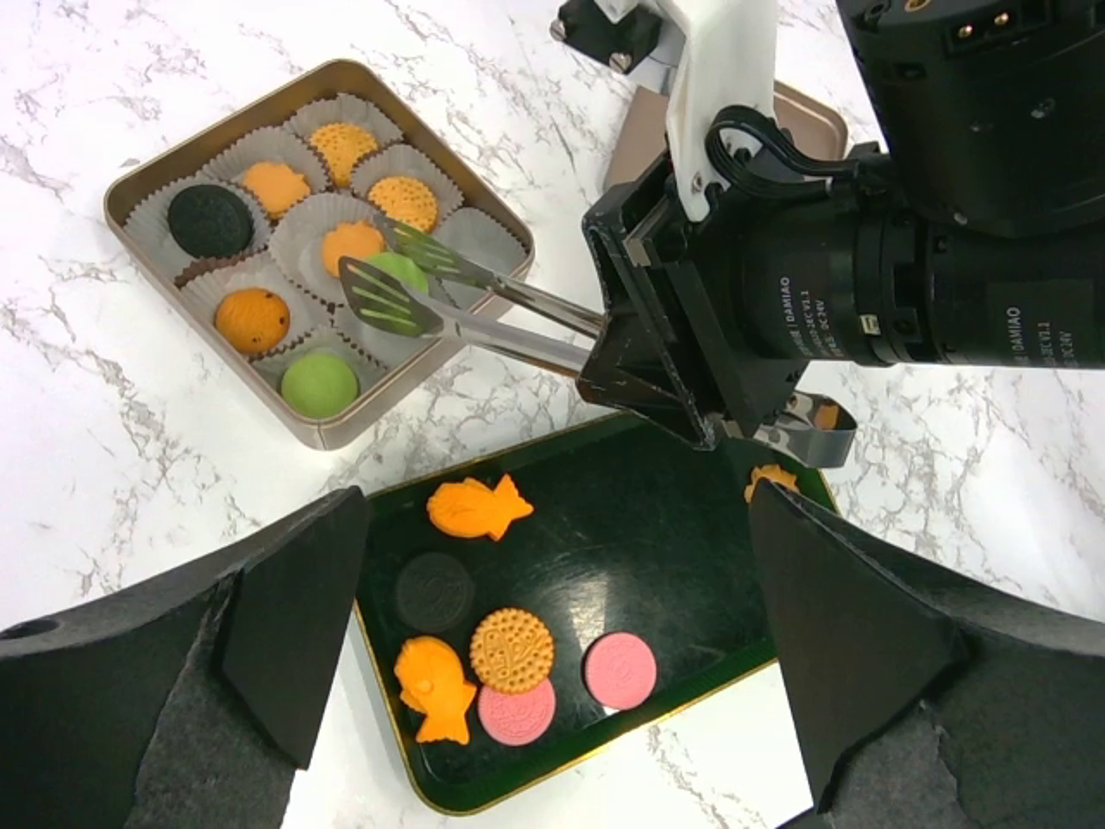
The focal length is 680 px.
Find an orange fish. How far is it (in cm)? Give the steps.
Location: (479, 510)
Edge pixels: (429, 513), (530, 504)
Apparent size = √((530 − 429)² + (513 − 504)²) = 101 px
Physical size ≈ 6.3 cm
Distance from the camera = focal length × physical size ÷ apparent size = 680 × 6.3 ÷ 101 = 42.4 cm
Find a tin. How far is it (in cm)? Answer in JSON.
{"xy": [173, 164], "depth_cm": 39.7}
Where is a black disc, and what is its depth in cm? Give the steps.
Location: (434, 591)
Edge pixels: (404, 622), (462, 565)
Apparent size = √((462 − 404)² + (622 − 565)²) = 81 px
Physical size ≈ 4.5 cm
Distance from the camera = focal length × physical size ÷ apparent size = 680 × 4.5 ÷ 81 = 37.8 cm
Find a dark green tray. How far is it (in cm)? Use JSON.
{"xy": [656, 536], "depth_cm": 44.3}
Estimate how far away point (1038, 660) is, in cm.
5.8
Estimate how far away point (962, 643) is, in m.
0.069
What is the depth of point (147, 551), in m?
0.374
